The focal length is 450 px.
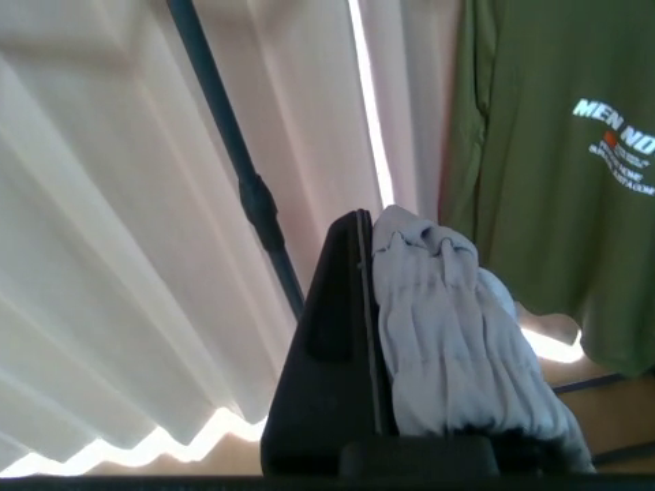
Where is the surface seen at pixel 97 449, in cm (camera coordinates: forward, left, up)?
(124.8, 64.0, -56.9)

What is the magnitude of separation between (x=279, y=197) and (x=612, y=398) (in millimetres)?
929

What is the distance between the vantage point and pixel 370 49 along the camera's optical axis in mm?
538

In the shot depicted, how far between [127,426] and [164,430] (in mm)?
94

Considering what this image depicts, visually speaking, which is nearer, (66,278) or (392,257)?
(392,257)

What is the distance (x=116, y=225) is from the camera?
2.249ft

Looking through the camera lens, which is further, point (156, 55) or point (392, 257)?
point (156, 55)

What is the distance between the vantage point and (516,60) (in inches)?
19.70

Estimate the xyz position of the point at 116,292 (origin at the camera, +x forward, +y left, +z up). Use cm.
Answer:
(85.4, 40.0, -9.0)

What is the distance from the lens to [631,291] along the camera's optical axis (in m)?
0.581

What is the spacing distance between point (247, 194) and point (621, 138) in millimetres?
405

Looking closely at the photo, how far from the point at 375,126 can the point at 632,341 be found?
49.4cm

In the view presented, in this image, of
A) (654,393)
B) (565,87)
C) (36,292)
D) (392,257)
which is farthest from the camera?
(654,393)

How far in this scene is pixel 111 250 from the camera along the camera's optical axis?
750 millimetres

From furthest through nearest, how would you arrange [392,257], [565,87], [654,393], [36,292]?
[654,393] → [36,292] → [565,87] → [392,257]

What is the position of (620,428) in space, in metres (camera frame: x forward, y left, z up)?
(0.990, -0.667, -0.419)

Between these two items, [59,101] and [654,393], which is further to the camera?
[654,393]

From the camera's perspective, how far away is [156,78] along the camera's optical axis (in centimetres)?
56.0

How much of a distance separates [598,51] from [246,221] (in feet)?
1.677

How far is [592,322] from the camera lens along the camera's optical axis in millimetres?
667

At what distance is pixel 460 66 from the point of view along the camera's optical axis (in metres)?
0.565

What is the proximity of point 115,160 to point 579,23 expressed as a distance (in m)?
0.583

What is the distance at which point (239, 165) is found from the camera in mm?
444
